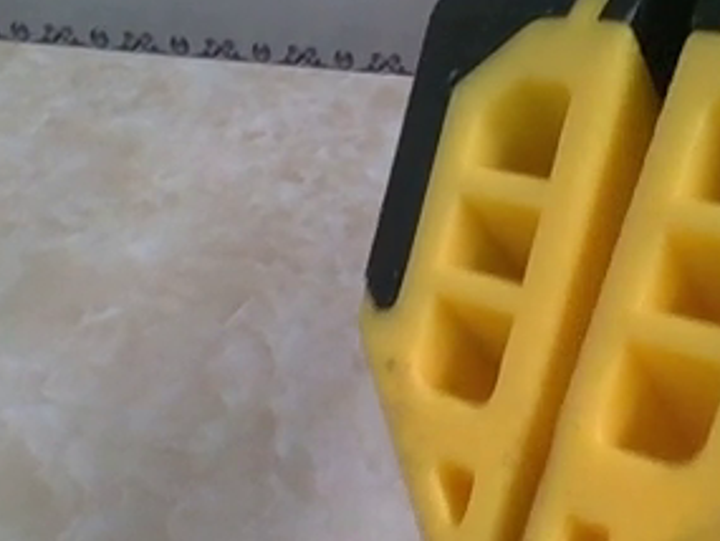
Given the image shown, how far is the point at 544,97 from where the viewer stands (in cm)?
10.4

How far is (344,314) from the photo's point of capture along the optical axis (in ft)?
1.508

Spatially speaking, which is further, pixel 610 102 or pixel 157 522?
pixel 157 522

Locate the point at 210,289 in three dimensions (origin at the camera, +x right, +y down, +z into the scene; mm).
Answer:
(-69, 10, 479)

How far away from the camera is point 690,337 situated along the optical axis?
8.6 cm

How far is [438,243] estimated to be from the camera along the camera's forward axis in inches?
4.18

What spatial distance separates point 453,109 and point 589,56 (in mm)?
17

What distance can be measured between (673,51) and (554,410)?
0.039 m

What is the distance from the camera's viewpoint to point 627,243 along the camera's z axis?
9.2 centimetres

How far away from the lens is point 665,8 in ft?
0.334

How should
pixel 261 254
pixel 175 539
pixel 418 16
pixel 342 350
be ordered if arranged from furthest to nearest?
pixel 418 16
pixel 261 254
pixel 342 350
pixel 175 539

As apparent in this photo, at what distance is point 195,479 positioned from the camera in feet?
1.277

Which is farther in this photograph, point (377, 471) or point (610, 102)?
point (377, 471)

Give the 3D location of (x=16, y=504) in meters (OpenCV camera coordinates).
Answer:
(-0.131, 0.090, 0.385)

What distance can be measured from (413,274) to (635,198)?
0.085 ft

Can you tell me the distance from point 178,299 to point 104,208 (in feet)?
0.286

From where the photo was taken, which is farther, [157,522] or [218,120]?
[218,120]

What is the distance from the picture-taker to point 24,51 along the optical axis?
0.667 metres

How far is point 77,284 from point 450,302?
40.8 cm

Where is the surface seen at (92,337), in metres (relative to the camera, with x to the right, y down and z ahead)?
(-0.118, 0.031, 0.457)

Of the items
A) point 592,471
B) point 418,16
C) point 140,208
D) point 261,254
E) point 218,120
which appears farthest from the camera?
point 418,16

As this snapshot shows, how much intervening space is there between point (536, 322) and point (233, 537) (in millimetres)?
293

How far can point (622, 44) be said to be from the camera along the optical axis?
0.097 metres
